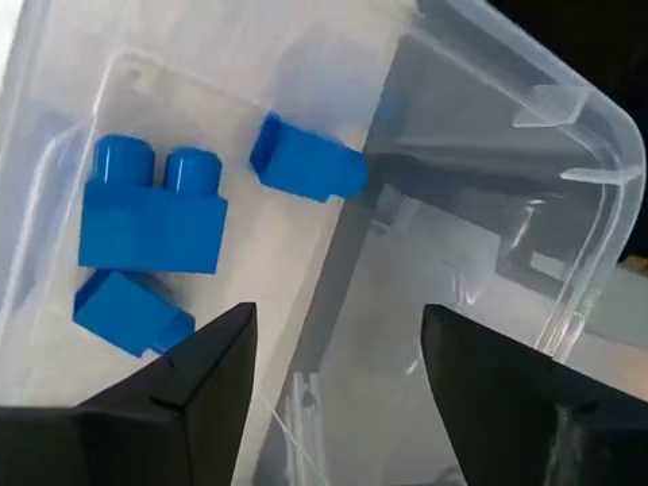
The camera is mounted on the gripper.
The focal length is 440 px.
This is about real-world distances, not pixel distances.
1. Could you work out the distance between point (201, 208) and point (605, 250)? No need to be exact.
~16 cm
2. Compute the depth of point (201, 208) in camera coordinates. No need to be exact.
~20 cm
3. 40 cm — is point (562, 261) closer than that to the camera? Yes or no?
yes
